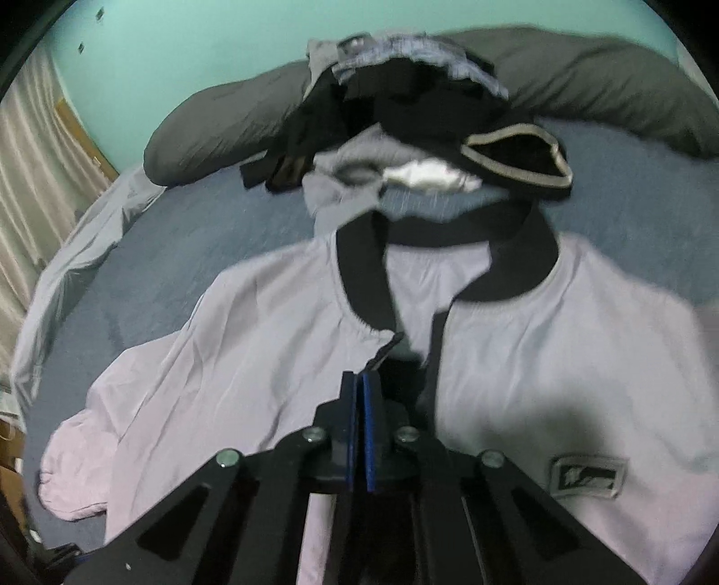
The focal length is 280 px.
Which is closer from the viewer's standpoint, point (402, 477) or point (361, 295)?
point (402, 477)

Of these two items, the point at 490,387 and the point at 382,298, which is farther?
the point at 382,298

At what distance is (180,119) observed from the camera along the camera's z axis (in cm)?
54.7

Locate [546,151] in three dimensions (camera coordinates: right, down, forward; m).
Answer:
(0.218, -0.178, 0.225)

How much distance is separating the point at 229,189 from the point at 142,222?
42.1cm

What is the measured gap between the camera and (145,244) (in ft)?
1.61

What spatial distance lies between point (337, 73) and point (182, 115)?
598mm

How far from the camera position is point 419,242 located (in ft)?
0.69

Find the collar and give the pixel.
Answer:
(516, 269)

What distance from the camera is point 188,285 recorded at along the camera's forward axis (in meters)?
0.32

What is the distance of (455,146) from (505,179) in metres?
0.07

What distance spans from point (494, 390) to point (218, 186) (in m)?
0.64

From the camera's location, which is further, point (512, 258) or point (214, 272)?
point (214, 272)

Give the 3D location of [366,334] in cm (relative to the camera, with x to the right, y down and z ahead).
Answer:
(0.5, 1.7, 16.8)

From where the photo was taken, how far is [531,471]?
9.6cm

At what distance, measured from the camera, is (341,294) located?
0.19m

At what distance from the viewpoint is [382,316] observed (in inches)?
6.77

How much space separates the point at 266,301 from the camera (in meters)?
0.20
